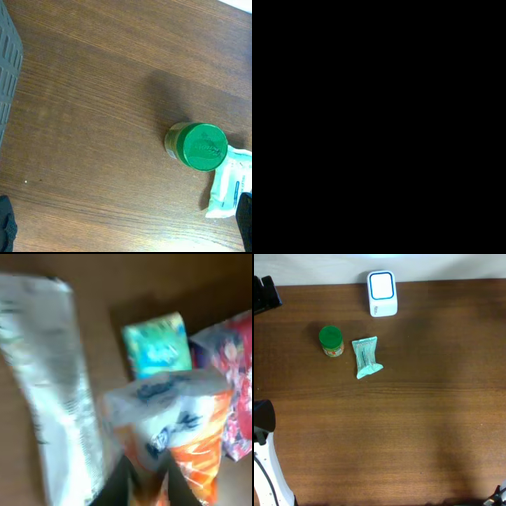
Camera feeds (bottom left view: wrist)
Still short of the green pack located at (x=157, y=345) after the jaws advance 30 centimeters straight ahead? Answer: no
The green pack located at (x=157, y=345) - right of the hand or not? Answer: yes
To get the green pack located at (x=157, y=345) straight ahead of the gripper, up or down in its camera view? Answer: up
